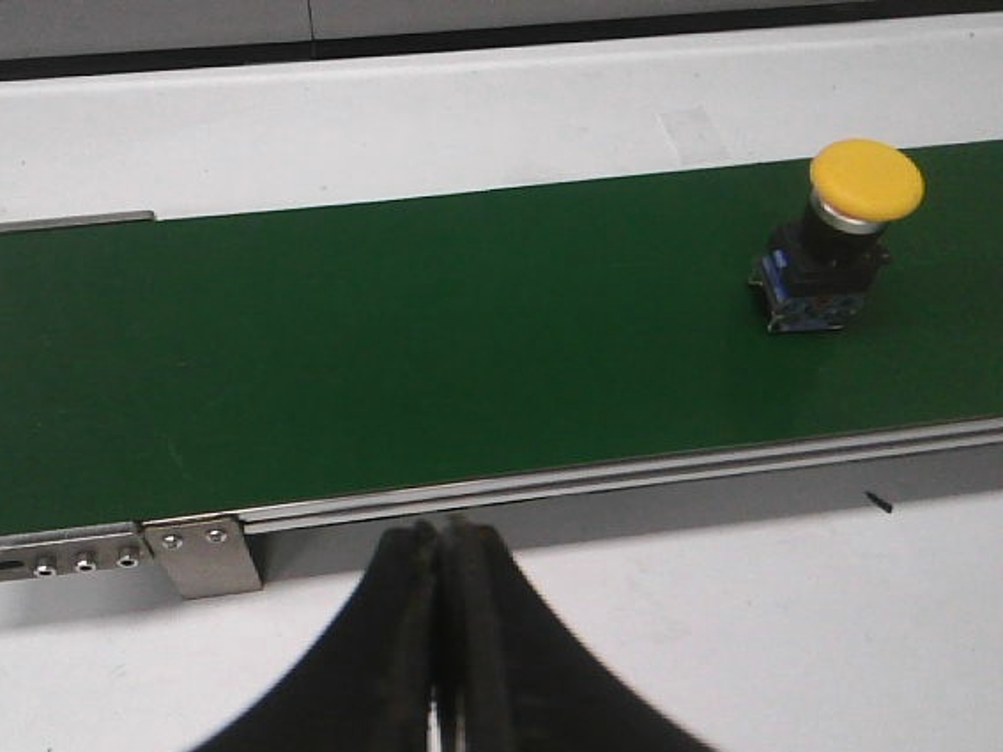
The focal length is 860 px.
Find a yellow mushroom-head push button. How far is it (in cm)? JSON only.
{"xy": [816, 273], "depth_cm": 32.8}
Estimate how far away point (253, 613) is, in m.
0.364
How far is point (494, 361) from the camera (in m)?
0.350
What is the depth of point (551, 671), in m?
0.081
